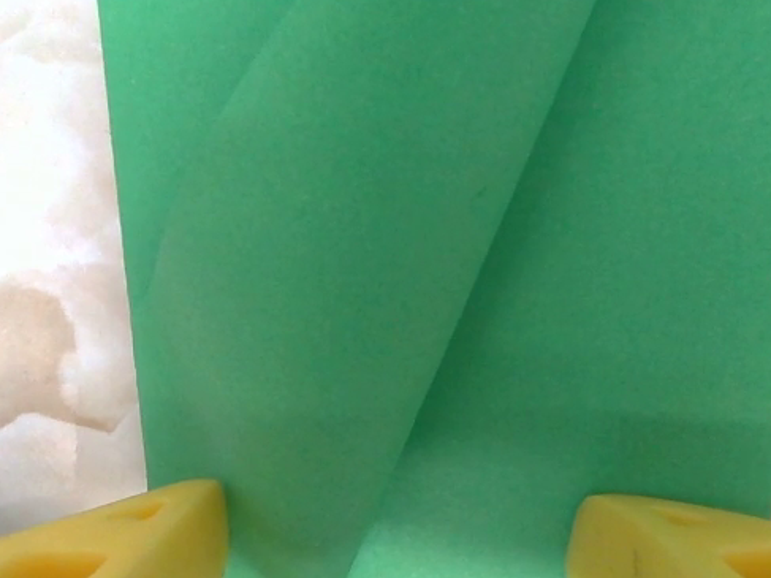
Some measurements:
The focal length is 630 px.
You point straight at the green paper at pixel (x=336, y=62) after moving 1.0 cm to the left and 6.2 cm up.
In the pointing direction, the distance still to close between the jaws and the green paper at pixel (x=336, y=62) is 1.2 cm.
